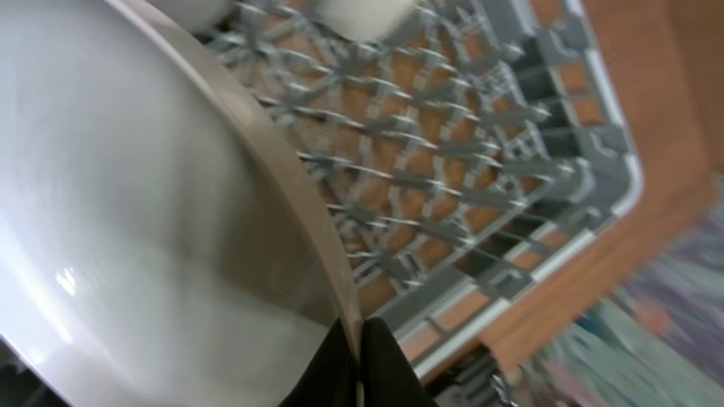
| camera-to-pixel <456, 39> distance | 339 mm. |
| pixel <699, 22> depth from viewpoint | 410 mm. |
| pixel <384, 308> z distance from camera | 352 mm. |
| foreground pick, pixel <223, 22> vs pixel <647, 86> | Pixel <223, 22>. |
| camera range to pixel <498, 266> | 323 mm. |
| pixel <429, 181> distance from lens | 352 mm. |
